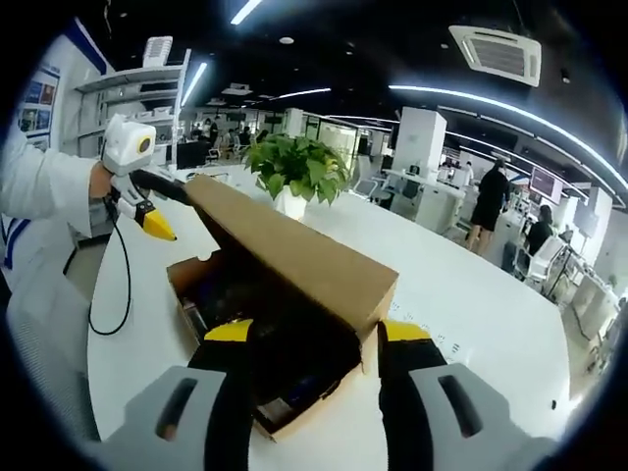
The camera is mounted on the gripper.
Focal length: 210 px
Input: how big is the plant at pixel (x=301, y=164) lengthwise
[a] 6.0 inches
[b] 9.2 inches
[c] 21.7 inches
[d] 14.1 inches
Output: d
Input: I'd like the distance from the camera to the box at pixel (x=312, y=274).
[a] 18.0 inches
[b] 4.5 inches
[c] 9.0 inches
Output: b
Input: What depth would a depth sensor at the camera report for the plant at pixel (x=301, y=164)?
[a] 23.9 inches
[b] 49.3 inches
Output: a
